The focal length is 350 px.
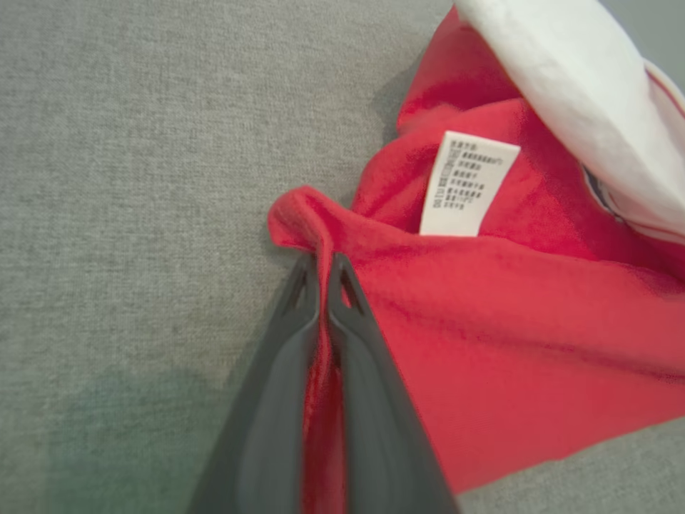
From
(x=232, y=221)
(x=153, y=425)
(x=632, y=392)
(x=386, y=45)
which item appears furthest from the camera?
(x=386, y=45)

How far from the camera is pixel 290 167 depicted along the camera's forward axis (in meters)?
0.129

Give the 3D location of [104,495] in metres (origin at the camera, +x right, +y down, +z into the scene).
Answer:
(-0.057, 0.058, 0.079)

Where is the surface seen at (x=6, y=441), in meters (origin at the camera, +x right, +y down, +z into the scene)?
(-0.080, 0.044, 0.075)

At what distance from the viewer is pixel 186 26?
0.137m

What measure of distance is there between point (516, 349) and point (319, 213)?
85 millimetres

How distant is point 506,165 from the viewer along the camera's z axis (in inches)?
4.37

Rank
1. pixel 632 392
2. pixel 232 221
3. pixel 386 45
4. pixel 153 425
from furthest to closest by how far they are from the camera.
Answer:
pixel 386 45
pixel 632 392
pixel 232 221
pixel 153 425

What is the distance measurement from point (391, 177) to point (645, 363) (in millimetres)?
124

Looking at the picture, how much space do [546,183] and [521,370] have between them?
0.229ft

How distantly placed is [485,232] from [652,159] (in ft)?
0.203

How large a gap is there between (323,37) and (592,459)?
0.213 m

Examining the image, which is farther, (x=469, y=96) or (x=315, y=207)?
(x=469, y=96)

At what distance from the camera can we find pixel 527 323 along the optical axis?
12.6 cm

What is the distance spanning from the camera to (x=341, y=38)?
171 mm

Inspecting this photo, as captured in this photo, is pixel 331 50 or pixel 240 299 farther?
pixel 331 50

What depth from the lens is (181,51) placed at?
5.15 inches

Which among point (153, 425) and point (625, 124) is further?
point (625, 124)

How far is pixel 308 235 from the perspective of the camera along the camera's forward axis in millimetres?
106

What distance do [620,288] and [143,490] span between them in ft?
0.574

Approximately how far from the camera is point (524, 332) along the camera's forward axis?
126 millimetres

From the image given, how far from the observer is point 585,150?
0.127 meters

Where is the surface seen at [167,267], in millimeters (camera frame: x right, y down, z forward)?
(-52, 3, 101)
